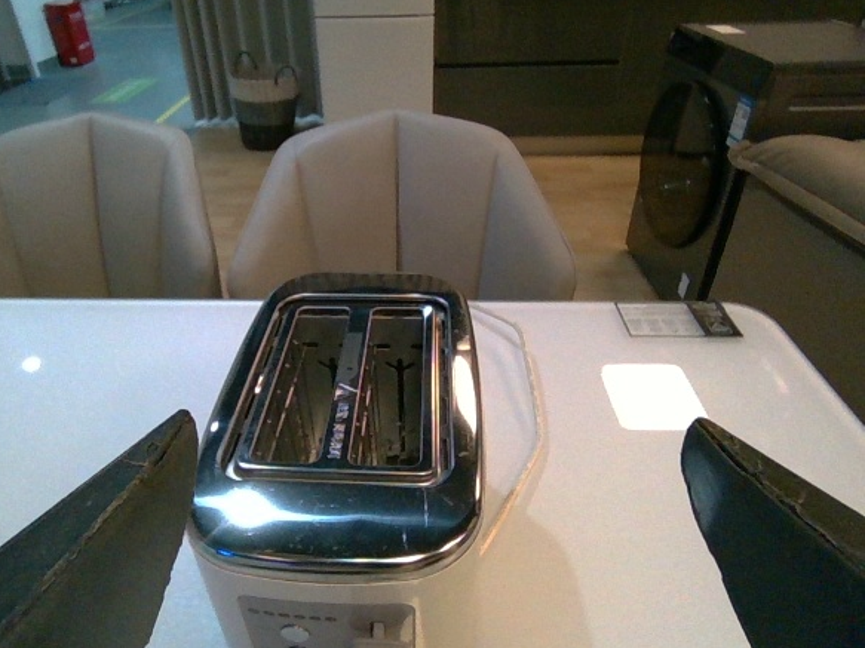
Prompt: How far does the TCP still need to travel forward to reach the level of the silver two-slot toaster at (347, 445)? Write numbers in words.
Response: One hundred fifty-three millimetres

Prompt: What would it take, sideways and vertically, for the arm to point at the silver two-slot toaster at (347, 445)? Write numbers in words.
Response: Left: thirty-one millimetres and down: one hundred forty-nine millimetres

